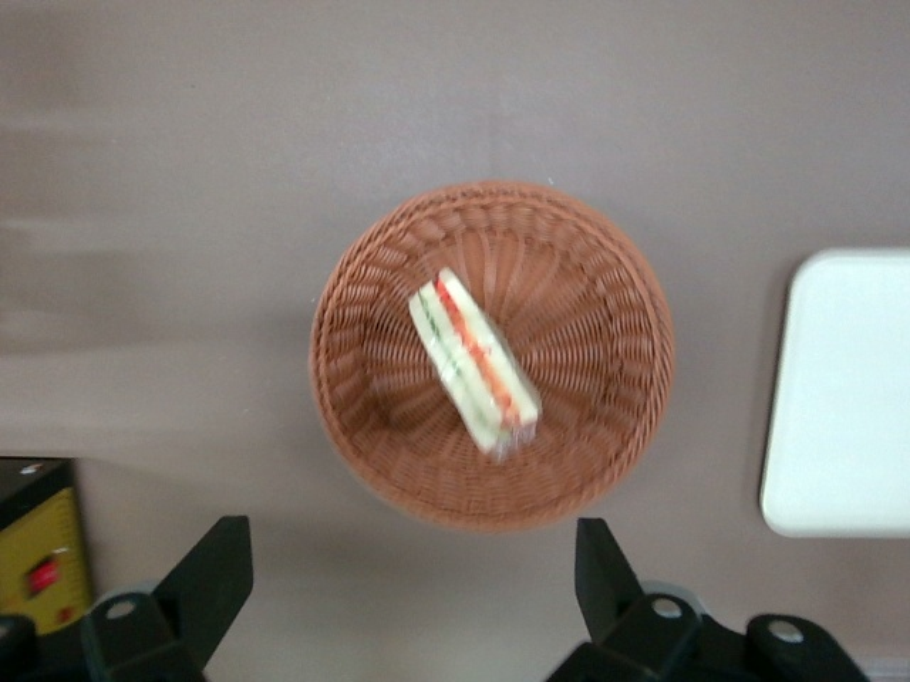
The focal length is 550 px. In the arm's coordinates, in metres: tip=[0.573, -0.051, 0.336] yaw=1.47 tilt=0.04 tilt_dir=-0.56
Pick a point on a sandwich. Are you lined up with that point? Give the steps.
Sandwich: pixel (472, 364)
Where the gripper would land: (447, 347)
Error right in the image ≈ 0.019 m
Error up in the image ≈ -0.009 m
Image right, in the arm's axes = (cos(yaw), sin(yaw)) = (cos(1.47), sin(1.47)) = (0.101, 0.995)
Image up, in the arm's axes = (-sin(yaw), cos(yaw)) = (-0.995, 0.101)
Move = error right × image right + error up × image up = 0.019 × (0.101, 0.995) + (-0.009) × (-0.995, 0.101) = (0.011, 0.018) m
New position = tip + move = (0.573, -0.051) + (0.011, 0.018) = (0.584, -0.033) m
Length of the move = √(0.011² + 0.018²) = 0.021 m
Lined up (within 0.02 m)? 0.021 ≥ 0.02, so no
